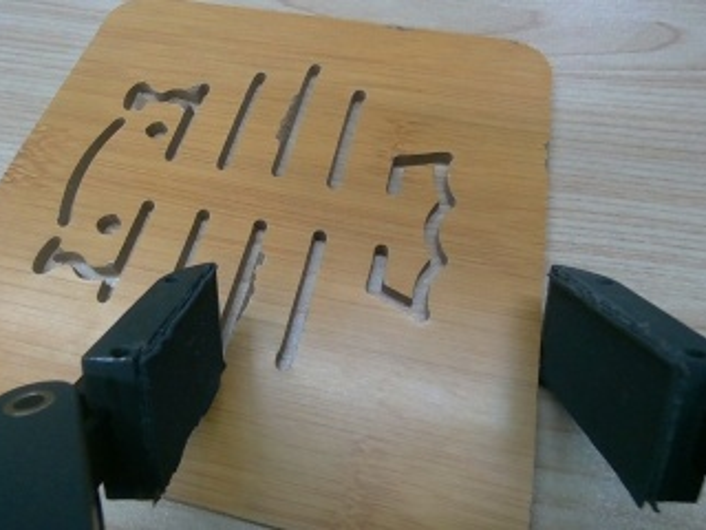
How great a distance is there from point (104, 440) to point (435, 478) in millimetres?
60

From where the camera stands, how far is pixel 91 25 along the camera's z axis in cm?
15.7

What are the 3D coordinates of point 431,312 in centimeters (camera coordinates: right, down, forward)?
(1.8, 1.1, 10.8)

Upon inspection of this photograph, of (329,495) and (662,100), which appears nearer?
(329,495)

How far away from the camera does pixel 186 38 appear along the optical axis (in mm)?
148

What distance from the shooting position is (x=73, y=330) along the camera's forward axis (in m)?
0.106

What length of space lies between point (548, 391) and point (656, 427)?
0.126 ft

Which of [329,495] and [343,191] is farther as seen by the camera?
[343,191]

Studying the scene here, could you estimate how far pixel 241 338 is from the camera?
106 mm

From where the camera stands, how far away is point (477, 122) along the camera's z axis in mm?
132

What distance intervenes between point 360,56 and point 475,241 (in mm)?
69

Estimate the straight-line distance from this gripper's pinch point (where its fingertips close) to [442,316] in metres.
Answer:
0.016

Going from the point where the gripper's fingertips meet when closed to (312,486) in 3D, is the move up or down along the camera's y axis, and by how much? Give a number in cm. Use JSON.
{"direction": "down", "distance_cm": 3.6}

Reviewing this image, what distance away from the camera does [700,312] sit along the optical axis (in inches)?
4.32

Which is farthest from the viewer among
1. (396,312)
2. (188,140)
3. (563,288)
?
(188,140)

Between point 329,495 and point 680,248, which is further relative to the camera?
point 680,248

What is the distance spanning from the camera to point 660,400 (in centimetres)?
6.3

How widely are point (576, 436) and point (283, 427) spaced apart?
60mm

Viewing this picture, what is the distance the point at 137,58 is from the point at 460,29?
10.1cm

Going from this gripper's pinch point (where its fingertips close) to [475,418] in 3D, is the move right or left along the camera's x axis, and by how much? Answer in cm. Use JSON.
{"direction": "right", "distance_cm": 1.9}

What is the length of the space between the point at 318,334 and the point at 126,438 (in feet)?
0.164

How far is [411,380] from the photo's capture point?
10.1 centimetres

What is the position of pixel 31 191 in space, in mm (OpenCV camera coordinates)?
(-85, -19, 123)

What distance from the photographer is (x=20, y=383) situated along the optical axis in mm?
101

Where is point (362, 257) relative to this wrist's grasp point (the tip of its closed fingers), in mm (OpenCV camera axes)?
(-4, -8, 2)

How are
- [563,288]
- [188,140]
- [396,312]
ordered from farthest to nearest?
1. [188,140]
2. [396,312]
3. [563,288]

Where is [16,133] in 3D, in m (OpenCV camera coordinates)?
(-0.098, -0.038, 0.136)
